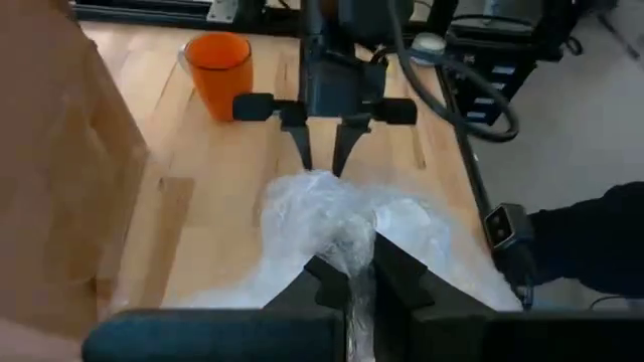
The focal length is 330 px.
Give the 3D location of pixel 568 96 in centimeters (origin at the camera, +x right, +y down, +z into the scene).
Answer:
(144.0, -52.1, 190.8)

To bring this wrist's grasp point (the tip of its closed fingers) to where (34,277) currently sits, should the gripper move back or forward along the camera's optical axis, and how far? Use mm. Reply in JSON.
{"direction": "forward", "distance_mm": 124}

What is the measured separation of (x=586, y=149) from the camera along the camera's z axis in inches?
64.96

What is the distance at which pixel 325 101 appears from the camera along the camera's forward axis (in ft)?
0.97

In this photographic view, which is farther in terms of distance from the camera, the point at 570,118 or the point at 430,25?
the point at 570,118

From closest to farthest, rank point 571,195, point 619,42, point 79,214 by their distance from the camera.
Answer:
point 79,214 < point 571,195 < point 619,42

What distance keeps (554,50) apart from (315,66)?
2.152ft

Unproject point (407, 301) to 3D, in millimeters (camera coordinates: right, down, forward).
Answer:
(15, 22, 61)

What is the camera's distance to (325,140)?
19.65 inches

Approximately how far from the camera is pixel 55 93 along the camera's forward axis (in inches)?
10.18

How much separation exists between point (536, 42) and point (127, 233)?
826 millimetres

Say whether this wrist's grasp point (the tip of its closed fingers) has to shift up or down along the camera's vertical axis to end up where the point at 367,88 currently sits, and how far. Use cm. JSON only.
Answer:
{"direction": "up", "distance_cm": 11.0}

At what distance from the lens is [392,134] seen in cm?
52.2

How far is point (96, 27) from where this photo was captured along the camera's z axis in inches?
23.81

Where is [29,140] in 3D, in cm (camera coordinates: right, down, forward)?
(-21.0, -3.1, 22.9)

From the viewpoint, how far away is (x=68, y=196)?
27.3 cm

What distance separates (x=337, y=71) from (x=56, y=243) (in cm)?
27.2

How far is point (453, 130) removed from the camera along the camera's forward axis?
544 mm

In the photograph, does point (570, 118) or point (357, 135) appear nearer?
point (357, 135)

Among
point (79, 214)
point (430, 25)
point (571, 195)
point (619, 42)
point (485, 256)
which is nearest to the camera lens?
point (79, 214)

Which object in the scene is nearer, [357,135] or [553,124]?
[357,135]

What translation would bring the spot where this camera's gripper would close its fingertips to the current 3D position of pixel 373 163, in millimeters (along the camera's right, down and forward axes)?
(62, -49, 373)

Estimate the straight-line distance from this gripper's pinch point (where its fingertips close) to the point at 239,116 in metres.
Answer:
0.26

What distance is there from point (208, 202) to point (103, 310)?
158 mm

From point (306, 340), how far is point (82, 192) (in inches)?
13.32

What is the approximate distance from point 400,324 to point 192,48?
464 millimetres

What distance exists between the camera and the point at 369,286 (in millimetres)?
84
